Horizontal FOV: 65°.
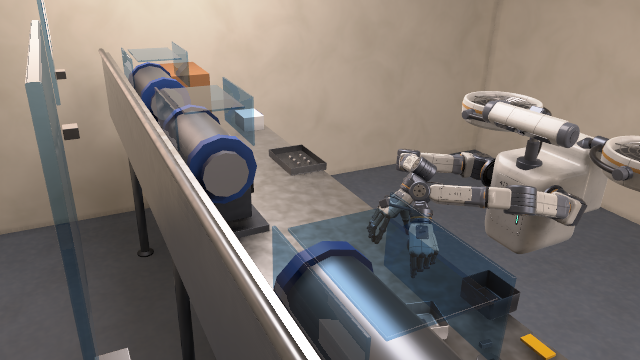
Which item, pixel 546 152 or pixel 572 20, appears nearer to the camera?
pixel 546 152

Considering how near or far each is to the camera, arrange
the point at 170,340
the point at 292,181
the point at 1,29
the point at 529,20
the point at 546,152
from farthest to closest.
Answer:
the point at 529,20 > the point at 1,29 > the point at 170,340 > the point at 292,181 > the point at 546,152

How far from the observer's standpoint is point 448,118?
17.467ft

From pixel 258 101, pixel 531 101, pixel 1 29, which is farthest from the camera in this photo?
pixel 258 101

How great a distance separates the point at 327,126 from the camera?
4680 millimetres

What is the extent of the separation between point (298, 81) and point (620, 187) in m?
2.839

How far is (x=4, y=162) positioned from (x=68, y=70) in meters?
0.794

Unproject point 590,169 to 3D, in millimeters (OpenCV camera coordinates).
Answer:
(865, -34, 1621)

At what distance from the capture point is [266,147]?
288.9cm

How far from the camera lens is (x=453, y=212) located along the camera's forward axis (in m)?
4.245

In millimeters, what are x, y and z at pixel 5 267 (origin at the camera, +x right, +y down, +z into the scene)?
(-2080, 579, 3355)

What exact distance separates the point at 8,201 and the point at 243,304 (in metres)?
3.385

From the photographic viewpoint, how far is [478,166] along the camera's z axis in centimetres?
178.1

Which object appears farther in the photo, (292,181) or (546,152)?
(292,181)

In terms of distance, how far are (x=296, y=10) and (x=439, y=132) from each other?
208.2 centimetres

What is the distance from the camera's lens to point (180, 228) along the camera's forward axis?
1578 mm

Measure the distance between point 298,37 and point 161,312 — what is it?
8.027 feet

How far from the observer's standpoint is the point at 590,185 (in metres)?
1.659

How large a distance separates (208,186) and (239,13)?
8.258ft

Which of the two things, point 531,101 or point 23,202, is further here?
point 23,202

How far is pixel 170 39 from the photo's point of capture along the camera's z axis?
377.1 centimetres

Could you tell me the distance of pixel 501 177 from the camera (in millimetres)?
1683

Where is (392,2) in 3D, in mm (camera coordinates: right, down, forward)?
(644, -1577, 4507)
